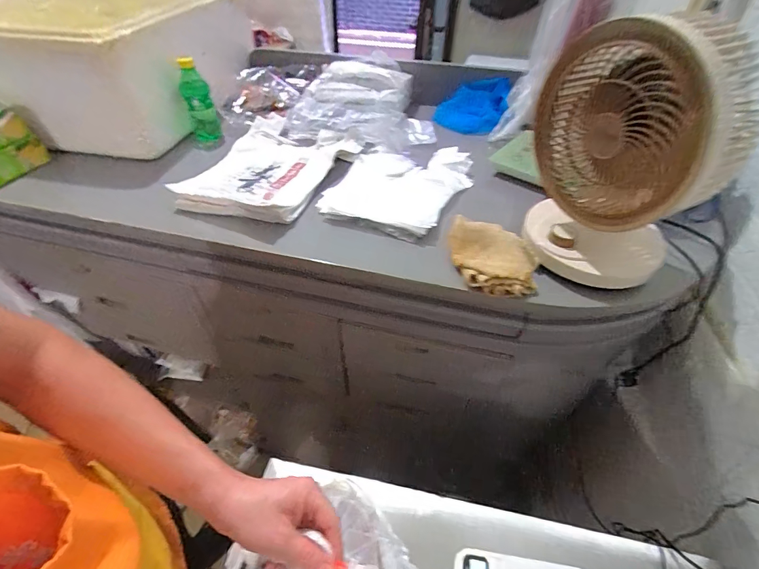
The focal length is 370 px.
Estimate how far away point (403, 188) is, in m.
0.696
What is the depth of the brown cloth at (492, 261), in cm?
55.6
